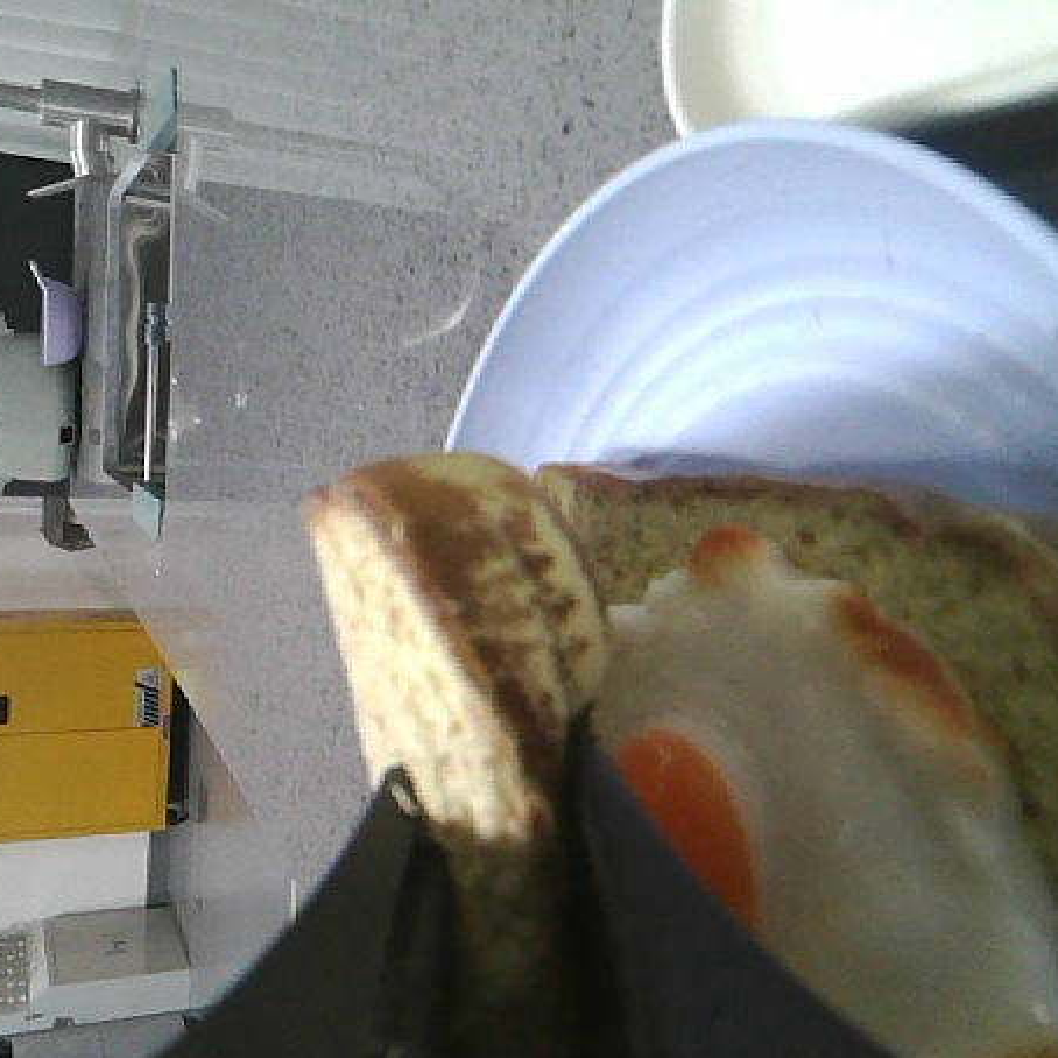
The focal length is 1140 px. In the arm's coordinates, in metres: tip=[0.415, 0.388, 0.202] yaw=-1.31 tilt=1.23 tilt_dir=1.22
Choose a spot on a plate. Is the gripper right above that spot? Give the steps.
Plate: at (791, 297)
Going straight down, the gripper lands at: (834, 835)
Error right in the picture ≈ -0.029 m
Error up in the picture ≈ 0.082 m
Picture right, in the arm's axes = (cos(yaw), sin(yaw)) = (cos(-1.31), sin(-1.31)) = (0.258, -0.966)
Picture up, in the arm's axes = (-sin(yaw), cos(yaw)) = (0.966, 0.258)
Move = error right * picture right + error up * picture up = -0.029 * (0.258, -0.966) + 0.082 * (0.966, 0.258) = (0.072, 0.049) m
New position = tip + move = (0.415, 0.388) + (0.072, 0.049) = (0.487, 0.437) m
Length of the move = sqrt(0.072^2 + 0.049^2) = 0.087 m
Lined up (within 0.02 m)? 0.087 >= 0.02, so no
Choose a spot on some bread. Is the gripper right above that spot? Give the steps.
Bread: at (469, 618)
Going straight down, the gripper lands at: (834, 835)
Error right in the picture ≈ 0.020 m, ignoring height (the point only appears left of the landing spot because of the viewpoint)
Error up in the picture ≈ 0.021 m
Picture right, in the arm's axes = (cos(yaw), sin(yaw)) = (cos(-1.31), sin(-1.31)) = (0.258, -0.966)
Picture up, in the arm's axes = (-sin(yaw), cos(yaw)) = (0.966, 0.258)
Move = error right * picture right + error up * picture up = 0.020 * (0.258, -0.966) + 0.021 * (0.966, 0.258) = (0.025, -0.014) m
New position = tip + move = (0.415, 0.388) + (0.025, -0.014) = (0.440, 0.374) m
Length of the move = sqrt(0.025^2 + (-0.014)^2) = 0.029 m
Lined up (within 0.02 m)? 0.029 >= 0.02, so no
